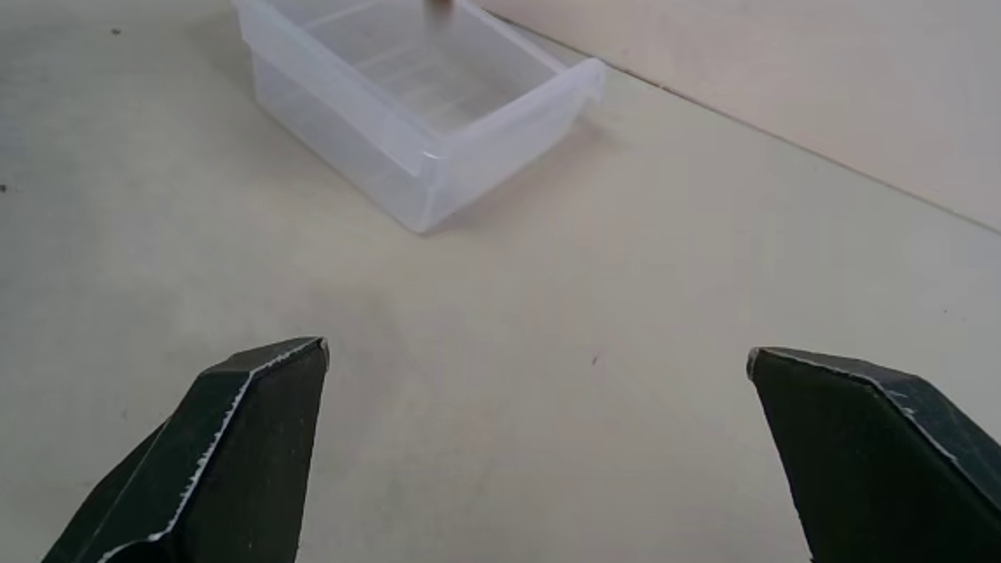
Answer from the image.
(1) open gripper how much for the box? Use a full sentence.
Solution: The physical width of the box comes out to 11.7 cm.
